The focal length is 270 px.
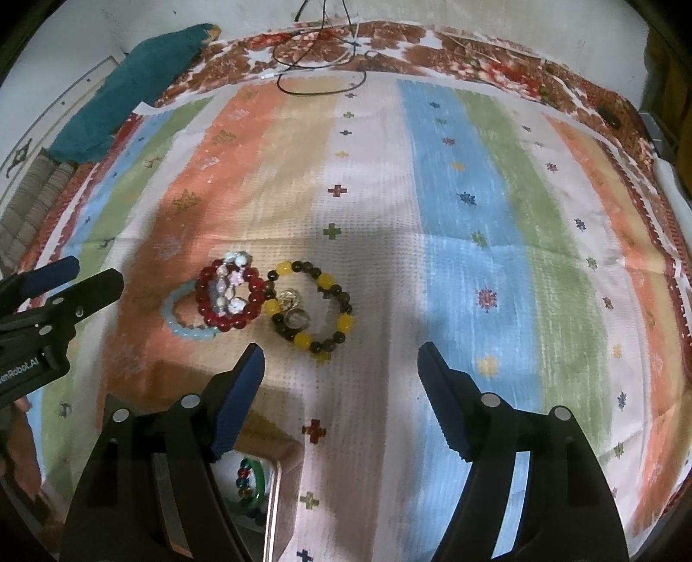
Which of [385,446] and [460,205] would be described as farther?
[460,205]

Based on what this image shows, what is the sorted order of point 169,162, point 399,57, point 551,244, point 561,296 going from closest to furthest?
point 561,296
point 551,244
point 169,162
point 399,57

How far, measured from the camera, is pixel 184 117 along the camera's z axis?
0.391 meters

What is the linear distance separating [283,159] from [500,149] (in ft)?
0.992

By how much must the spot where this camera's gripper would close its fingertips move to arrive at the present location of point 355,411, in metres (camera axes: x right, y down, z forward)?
(0.007, 0.056, 0.046)

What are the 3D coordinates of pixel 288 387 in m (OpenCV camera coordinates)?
(-0.043, 0.079, 0.187)

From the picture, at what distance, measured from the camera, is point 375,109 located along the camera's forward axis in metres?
0.342

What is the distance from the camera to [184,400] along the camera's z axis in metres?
0.072

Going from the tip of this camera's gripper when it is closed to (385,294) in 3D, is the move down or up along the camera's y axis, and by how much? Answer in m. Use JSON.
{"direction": "up", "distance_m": 0.028}

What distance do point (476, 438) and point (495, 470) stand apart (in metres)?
0.016

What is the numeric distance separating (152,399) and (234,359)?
0.316 ft

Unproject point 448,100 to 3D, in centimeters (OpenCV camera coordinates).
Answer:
(18.4, -32.5, 36.4)

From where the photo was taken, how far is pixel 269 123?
33.6 cm

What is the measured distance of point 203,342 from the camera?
0.203m

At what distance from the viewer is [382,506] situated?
0.140 meters

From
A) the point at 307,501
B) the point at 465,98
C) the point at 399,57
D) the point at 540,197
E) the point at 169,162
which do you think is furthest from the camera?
the point at 399,57

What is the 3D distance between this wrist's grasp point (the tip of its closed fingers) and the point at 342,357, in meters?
0.068

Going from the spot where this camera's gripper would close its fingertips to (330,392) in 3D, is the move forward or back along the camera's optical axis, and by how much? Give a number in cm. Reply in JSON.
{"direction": "forward", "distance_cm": 5.4}

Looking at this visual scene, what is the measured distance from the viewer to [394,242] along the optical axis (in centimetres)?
23.2

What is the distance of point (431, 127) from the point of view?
12.55 inches

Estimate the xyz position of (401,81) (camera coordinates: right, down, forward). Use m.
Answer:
(0.108, -0.388, 0.395)

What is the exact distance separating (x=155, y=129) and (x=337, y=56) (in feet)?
1.462

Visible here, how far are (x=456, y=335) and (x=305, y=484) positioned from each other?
0.164m

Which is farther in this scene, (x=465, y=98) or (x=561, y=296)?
(x=465, y=98)

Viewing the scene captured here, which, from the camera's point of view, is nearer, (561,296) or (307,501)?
(307,501)

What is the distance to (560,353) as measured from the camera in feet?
0.590

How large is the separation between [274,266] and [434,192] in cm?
17.9
